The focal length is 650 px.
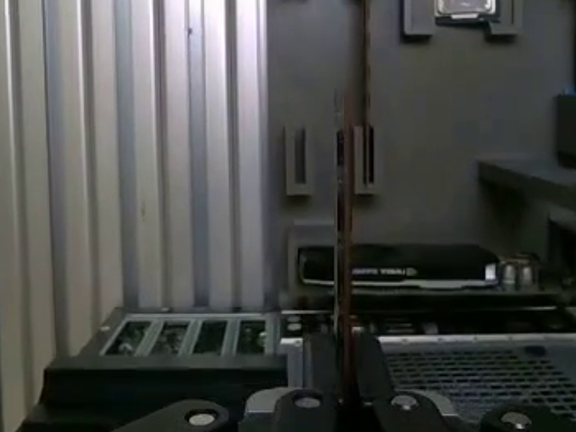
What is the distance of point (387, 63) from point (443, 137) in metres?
0.051

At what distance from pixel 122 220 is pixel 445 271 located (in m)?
0.181

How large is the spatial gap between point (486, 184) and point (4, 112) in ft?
0.890

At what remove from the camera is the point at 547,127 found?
357 millimetres

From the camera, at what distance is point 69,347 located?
380mm

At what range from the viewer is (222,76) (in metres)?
0.357

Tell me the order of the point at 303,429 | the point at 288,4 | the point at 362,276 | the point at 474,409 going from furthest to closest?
the point at 288,4, the point at 362,276, the point at 474,409, the point at 303,429

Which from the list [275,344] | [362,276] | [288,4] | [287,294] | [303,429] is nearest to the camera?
[303,429]

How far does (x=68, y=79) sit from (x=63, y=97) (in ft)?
0.034

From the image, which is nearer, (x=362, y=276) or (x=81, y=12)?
(x=362, y=276)

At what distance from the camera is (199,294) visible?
14.81 inches

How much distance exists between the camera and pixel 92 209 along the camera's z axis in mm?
368

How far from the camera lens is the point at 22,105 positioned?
358 millimetres

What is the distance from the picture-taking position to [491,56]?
0.350m

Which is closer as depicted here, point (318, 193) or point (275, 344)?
point (275, 344)

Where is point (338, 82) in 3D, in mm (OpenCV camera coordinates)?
(28, -73, 352)

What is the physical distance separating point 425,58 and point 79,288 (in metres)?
0.233

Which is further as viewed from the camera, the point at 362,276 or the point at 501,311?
the point at 501,311

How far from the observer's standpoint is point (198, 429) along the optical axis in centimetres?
10.4

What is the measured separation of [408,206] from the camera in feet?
1.187

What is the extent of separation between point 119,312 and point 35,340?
0.177ft

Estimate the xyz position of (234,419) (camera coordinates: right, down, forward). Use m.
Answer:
(-0.009, 0.034, 0.112)

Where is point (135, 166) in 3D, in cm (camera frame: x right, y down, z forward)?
(-8.5, -2.8, 36.4)
